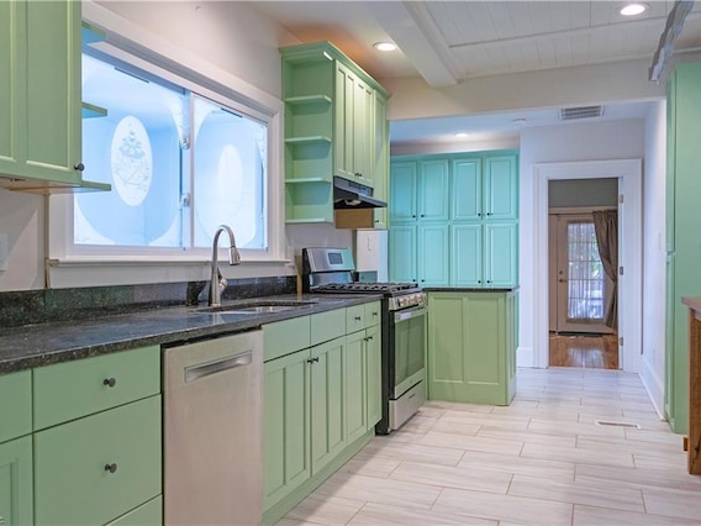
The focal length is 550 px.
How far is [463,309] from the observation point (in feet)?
14.5

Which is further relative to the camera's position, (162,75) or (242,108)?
(242,108)

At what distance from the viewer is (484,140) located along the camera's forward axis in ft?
21.6

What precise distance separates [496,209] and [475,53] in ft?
8.39

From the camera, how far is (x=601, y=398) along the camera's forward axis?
4610mm

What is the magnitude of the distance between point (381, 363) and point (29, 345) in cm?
242

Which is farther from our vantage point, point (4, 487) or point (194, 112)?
point (194, 112)

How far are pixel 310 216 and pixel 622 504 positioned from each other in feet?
7.89

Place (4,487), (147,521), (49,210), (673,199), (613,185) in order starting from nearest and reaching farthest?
(4,487)
(147,521)
(49,210)
(673,199)
(613,185)

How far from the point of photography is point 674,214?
11.8 feet

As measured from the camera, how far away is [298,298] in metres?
3.34

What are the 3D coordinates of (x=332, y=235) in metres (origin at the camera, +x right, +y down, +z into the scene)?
(-0.14, -0.22, 4.41)

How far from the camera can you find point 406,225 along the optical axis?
654 cm

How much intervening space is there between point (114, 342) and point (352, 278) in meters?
3.22

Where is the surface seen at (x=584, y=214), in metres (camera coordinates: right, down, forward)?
(3.79, -0.79, 8.91)

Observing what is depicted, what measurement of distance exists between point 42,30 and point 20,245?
73 centimetres

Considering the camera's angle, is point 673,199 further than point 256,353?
Yes

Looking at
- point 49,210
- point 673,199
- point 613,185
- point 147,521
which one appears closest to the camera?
point 147,521

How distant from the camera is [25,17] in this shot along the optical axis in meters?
1.60

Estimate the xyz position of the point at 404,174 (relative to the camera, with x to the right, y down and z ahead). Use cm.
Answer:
(64, -105, 656)

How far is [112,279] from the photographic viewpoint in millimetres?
2304

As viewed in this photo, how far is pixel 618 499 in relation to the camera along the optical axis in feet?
8.59

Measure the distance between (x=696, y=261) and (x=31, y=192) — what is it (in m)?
3.73
